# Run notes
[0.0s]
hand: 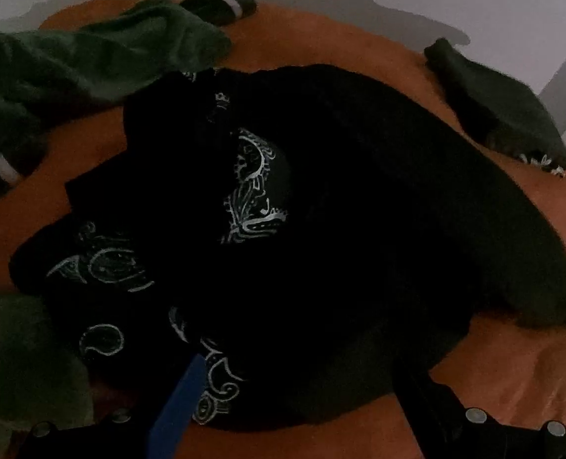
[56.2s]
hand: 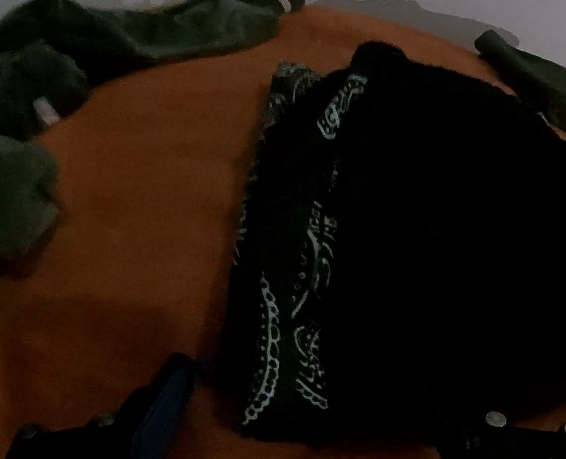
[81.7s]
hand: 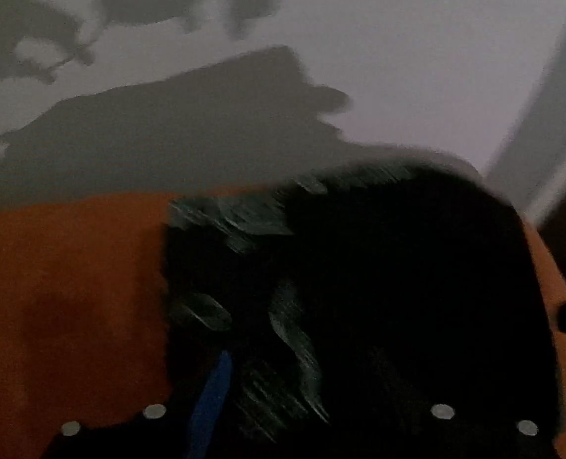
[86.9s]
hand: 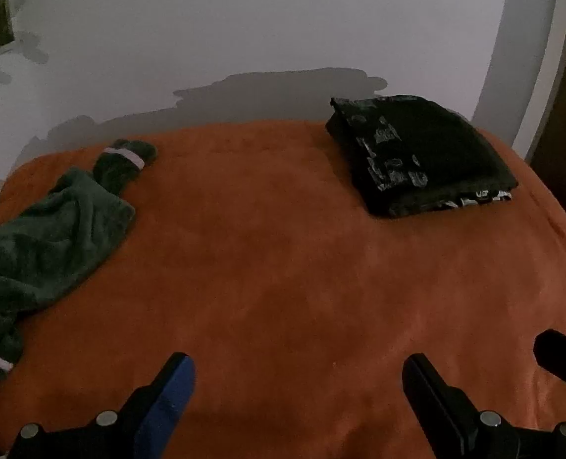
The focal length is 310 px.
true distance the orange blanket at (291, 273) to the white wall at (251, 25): 68.7 centimeters
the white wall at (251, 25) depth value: 68.3 centimeters
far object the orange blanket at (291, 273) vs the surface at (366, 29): the surface at (366, 29)
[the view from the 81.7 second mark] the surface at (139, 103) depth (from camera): 38.3 centimeters
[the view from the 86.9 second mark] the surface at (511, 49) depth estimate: 64.6 centimeters
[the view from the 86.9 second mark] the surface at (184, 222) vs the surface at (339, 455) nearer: the surface at (339, 455)
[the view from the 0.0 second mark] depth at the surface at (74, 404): 14.0 centimeters
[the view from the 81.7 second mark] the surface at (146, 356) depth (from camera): 21.9 centimeters
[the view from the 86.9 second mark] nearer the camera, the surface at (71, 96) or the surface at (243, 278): the surface at (243, 278)
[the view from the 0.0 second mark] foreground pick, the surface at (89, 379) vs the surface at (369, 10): the surface at (89, 379)
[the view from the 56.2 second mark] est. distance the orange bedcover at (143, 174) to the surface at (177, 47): 23.2 centimeters
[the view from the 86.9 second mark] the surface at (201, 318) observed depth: 32.2 centimeters
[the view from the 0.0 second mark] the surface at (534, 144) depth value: 42.3 centimeters
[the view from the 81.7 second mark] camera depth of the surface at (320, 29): 33.2 centimeters
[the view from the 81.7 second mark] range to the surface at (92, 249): 27.4 centimeters
